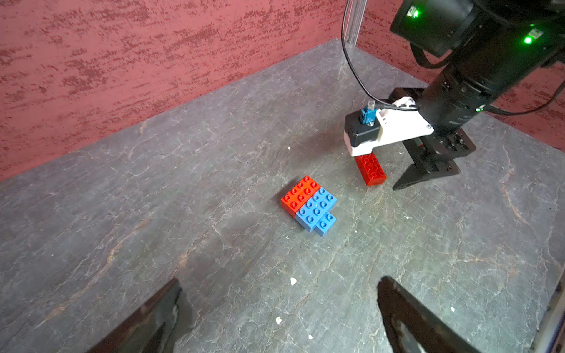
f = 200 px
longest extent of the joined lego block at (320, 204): 6.6 centimeters
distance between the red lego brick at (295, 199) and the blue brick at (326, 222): 6.0 centimeters
